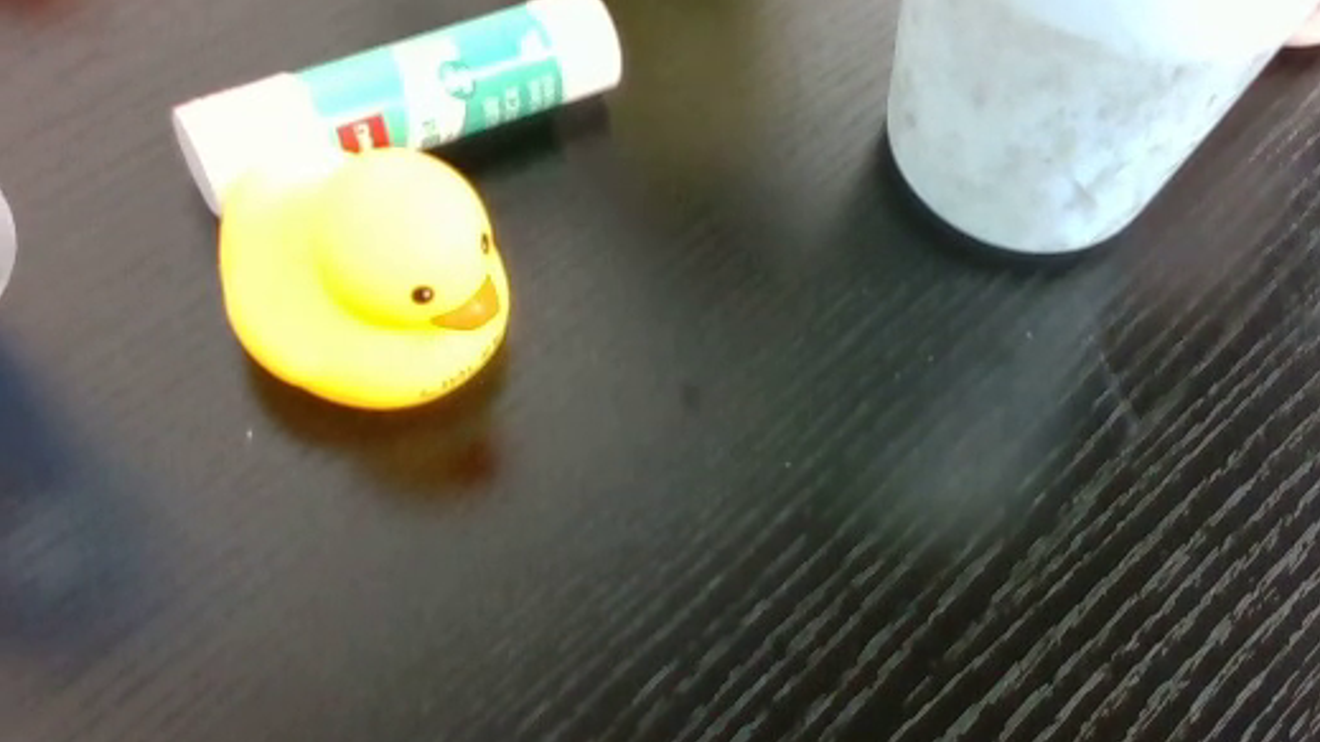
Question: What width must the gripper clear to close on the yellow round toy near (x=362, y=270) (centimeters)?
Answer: 4.7 cm

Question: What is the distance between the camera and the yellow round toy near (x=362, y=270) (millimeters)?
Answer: 247 mm

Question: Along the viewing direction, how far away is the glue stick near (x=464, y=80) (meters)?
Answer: 0.293 m

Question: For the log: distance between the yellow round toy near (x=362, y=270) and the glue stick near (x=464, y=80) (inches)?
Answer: 2.5 in

